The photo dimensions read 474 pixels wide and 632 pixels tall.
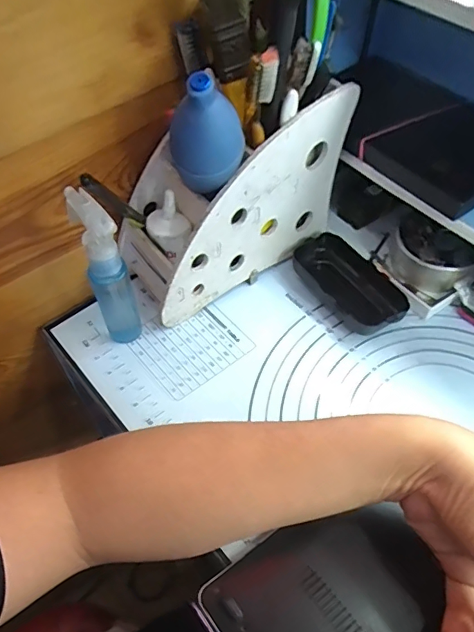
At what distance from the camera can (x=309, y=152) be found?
39.5cm

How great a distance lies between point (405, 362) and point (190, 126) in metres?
0.245

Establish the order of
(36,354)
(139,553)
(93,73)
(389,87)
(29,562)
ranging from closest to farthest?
(29,562) → (139,553) → (93,73) → (36,354) → (389,87)

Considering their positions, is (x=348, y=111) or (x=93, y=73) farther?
(x=348, y=111)

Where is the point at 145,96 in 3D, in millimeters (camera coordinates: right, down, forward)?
(-67, -151, 372)

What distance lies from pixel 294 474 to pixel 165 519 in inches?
3.24

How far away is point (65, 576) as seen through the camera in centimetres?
27.5

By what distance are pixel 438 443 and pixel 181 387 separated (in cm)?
20.6

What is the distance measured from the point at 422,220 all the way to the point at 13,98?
0.333 metres

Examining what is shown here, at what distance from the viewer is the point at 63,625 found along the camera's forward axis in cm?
54.5

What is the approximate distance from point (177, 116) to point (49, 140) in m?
0.092

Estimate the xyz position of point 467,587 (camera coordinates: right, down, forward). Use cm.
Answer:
(13.4, 15.8, 25.9)

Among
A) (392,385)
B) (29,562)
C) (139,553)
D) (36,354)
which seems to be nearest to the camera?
(29,562)

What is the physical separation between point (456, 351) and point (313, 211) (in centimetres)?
17.2

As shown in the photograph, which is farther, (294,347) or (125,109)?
(294,347)

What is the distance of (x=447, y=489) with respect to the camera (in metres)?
0.244

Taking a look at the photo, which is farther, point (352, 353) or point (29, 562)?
point (352, 353)

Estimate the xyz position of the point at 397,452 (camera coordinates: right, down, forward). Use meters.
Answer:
(0.088, 0.077, 0.258)

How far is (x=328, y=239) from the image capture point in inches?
18.29

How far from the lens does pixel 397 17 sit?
0.449 metres

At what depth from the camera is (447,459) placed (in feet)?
0.809

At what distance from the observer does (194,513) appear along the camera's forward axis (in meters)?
0.264

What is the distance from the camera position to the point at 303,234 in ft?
1.519
